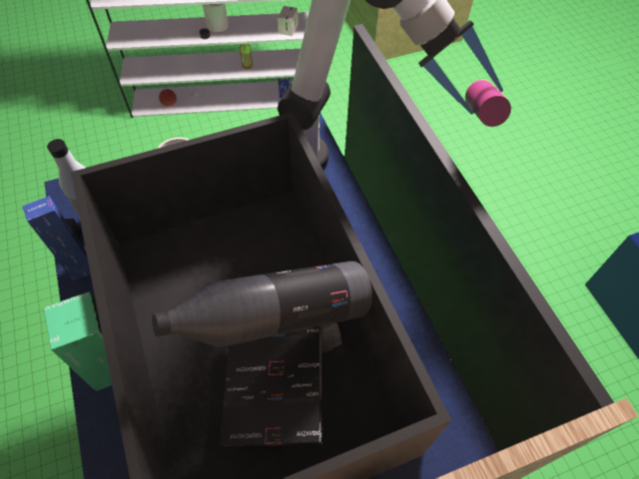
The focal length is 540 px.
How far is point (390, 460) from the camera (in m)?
0.795
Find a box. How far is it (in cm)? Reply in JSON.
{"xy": [58, 237], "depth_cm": 94.5}
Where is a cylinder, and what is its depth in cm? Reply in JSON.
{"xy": [487, 103], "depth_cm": 85.9}
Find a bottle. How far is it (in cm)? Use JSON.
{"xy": [269, 304], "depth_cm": 72.6}
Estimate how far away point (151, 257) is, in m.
1.082
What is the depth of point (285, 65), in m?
2.295
